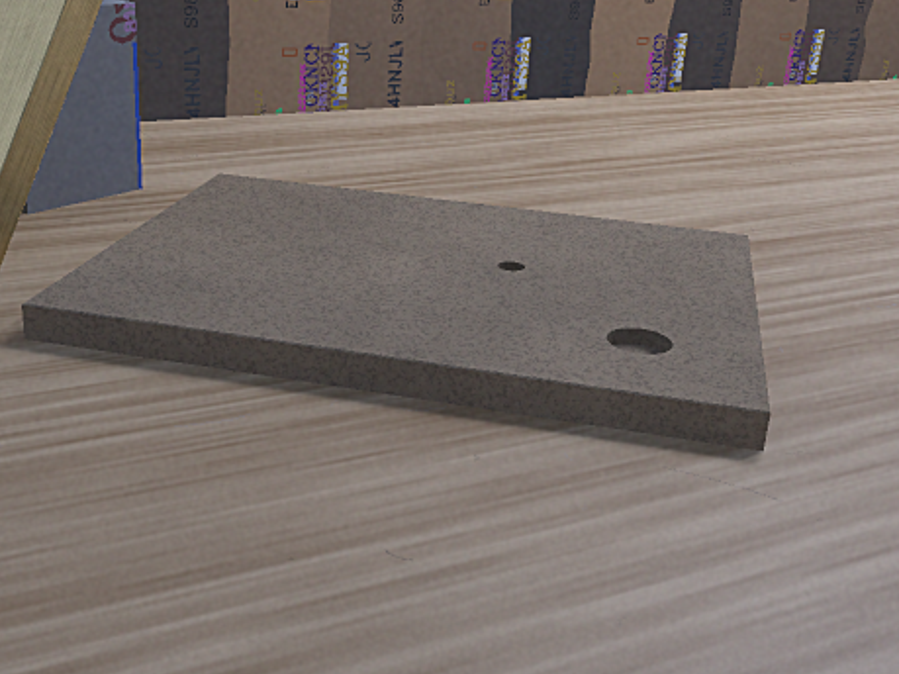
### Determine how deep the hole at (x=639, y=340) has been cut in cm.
0.5 cm

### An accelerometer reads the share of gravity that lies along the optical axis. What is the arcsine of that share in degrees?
24 degrees

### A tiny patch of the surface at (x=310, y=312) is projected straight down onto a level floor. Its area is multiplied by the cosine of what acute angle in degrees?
0 degrees

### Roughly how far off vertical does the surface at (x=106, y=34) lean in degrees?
0 degrees

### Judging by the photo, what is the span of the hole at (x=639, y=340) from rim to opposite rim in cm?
2.0 cm

